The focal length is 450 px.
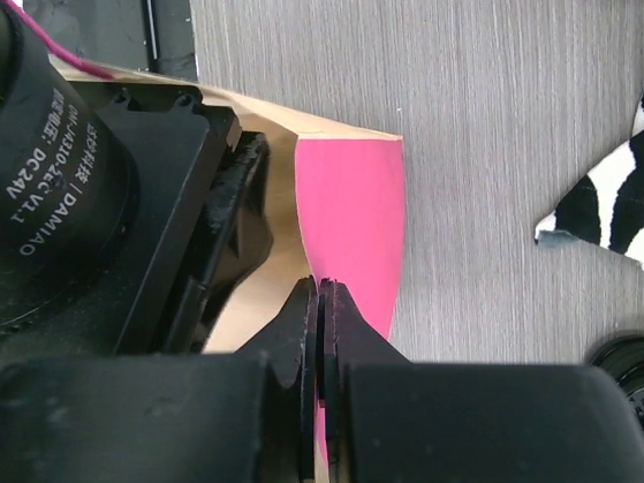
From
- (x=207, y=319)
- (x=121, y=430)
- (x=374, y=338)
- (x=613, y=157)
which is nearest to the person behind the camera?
(x=121, y=430)

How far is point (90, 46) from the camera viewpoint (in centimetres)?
39.1

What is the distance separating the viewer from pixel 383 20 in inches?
15.08

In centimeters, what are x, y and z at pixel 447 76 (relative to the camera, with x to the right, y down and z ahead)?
(11.0, -14.4, 38.9)

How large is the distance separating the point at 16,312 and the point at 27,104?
0.144 ft

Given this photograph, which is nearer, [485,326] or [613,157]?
[613,157]

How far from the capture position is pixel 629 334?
0.42 m

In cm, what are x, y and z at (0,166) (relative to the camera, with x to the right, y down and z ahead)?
(-5.5, -1.3, 7.8)

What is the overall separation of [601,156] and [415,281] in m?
0.20

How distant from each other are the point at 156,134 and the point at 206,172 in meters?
0.02

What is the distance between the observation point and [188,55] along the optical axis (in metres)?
0.40

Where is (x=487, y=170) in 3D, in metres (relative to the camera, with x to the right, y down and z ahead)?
(0.149, -0.064, 0.400)

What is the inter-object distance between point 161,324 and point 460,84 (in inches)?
14.14

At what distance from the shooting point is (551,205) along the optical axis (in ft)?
1.32

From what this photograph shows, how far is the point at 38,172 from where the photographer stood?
0.08 metres

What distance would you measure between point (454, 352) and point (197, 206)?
369mm

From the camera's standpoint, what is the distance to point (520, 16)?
1.243 feet

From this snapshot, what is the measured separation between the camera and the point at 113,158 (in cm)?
10.2

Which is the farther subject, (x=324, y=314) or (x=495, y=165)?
(x=495, y=165)

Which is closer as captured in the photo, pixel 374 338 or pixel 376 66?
pixel 374 338

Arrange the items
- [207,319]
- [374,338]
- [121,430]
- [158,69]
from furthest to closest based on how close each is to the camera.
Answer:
[158,69], [207,319], [374,338], [121,430]

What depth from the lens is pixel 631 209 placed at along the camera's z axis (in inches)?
14.32

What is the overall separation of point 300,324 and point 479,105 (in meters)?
0.35
